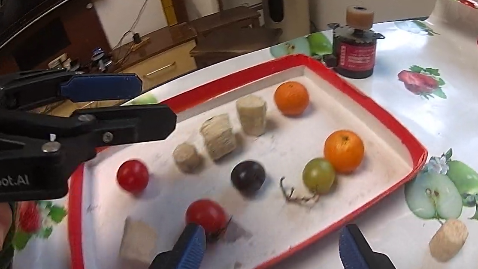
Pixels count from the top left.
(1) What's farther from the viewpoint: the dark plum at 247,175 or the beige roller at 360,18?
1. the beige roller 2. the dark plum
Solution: 1
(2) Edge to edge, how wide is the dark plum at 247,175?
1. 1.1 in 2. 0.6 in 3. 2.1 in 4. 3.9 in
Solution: 1
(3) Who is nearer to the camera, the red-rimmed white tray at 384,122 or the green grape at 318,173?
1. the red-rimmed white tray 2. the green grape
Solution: 2
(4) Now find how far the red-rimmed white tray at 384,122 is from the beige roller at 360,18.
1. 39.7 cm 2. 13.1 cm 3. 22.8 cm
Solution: 2
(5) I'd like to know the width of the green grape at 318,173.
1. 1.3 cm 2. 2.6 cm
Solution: 2
